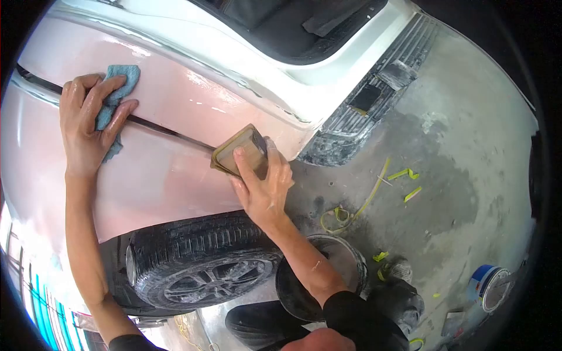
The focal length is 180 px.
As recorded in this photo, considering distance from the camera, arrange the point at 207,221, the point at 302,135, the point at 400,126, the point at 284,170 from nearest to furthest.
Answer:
the point at 284,170 → the point at 302,135 → the point at 207,221 → the point at 400,126

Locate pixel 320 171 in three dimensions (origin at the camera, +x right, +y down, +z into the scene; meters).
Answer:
(0.284, -0.033, 0.954)

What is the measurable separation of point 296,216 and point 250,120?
767mm

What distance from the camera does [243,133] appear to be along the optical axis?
10.96 inches

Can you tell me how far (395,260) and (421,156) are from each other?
477 millimetres

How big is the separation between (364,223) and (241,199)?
64.2cm

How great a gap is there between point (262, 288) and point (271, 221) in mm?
819

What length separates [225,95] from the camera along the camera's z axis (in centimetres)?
23.7

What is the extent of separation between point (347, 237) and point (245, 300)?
0.79 m

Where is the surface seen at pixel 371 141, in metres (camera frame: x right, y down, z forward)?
(0.542, -0.188, 0.814)

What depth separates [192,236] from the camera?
0.46 meters

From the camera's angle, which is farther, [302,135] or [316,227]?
[316,227]

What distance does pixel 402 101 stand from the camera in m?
0.70

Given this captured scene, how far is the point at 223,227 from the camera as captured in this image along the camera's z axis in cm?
52.2

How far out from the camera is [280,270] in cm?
57.4

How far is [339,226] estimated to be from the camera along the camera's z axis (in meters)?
0.79

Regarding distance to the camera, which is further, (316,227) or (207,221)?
(316,227)

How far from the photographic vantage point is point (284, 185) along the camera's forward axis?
0.32 metres

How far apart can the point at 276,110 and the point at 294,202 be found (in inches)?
29.42

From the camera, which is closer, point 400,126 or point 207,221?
point 207,221

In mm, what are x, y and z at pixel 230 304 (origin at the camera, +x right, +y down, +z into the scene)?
(-275, 921, 1039)

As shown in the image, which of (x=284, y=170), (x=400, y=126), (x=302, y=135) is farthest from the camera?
(x=400, y=126)

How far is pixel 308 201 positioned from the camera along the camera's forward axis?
3.094 feet
